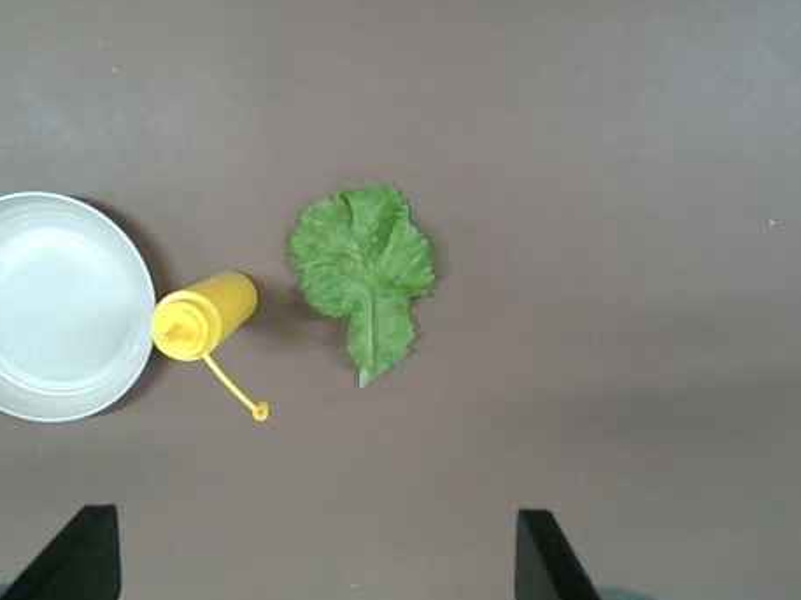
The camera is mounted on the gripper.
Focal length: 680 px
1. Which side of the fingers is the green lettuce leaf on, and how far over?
Right 6 mm
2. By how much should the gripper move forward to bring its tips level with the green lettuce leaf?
409 mm
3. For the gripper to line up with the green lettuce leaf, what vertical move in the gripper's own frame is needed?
Up 33 mm
